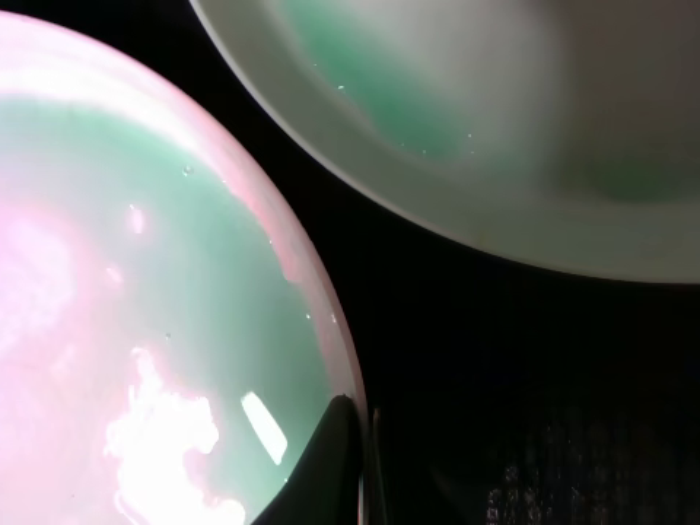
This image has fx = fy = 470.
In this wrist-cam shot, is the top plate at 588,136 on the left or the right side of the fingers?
right
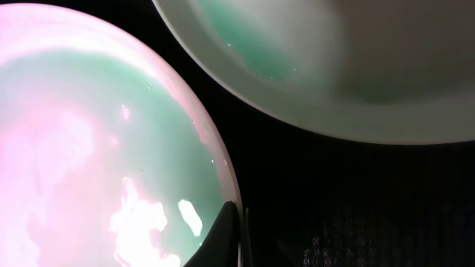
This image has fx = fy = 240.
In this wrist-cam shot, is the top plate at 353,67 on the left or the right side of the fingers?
right
